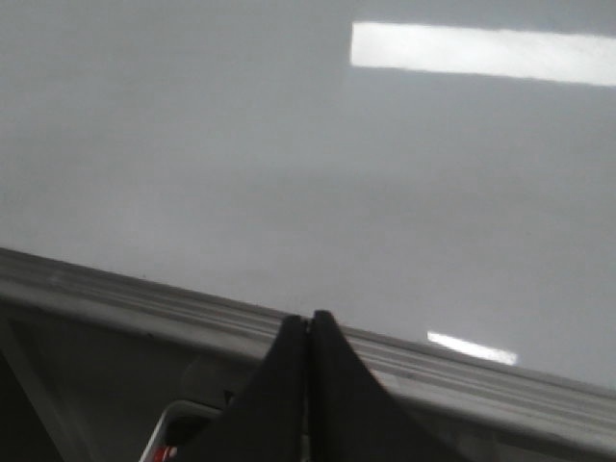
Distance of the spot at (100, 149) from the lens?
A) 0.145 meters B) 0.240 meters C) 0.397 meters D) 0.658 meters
B
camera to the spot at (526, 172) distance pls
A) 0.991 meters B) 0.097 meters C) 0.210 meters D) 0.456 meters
C
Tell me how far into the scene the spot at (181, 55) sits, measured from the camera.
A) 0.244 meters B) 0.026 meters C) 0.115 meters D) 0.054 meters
A
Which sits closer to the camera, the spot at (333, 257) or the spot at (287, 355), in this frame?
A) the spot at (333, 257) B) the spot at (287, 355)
B
